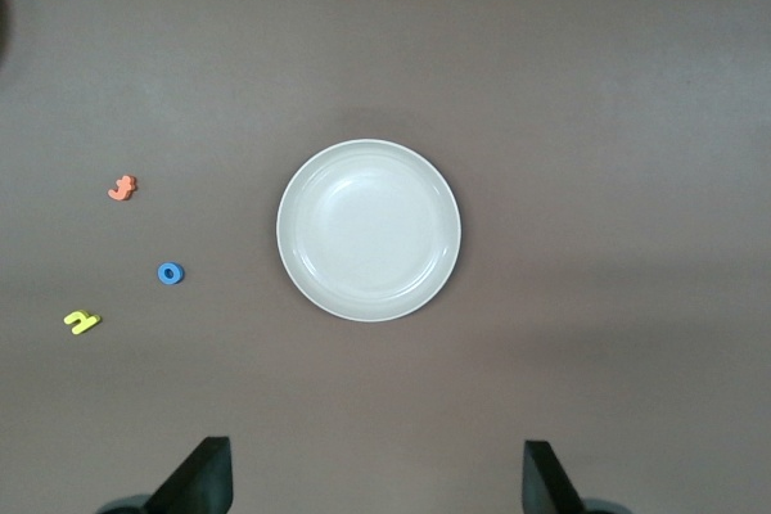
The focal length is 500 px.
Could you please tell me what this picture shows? A pale round plate sits on a plain grey-brown surface with three small colourful pieces to its left, one orange, one blue and one yellow, and two dark gripper fingers at the bottom edge.
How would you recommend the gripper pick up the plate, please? Grip it gently by the rim and keep it level.
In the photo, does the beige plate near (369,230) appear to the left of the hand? Yes
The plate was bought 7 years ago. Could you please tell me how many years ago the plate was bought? 7 years ago
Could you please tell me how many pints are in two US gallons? 16 US pints
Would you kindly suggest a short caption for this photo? An empty plate and three little colourful pieces await the gripper.
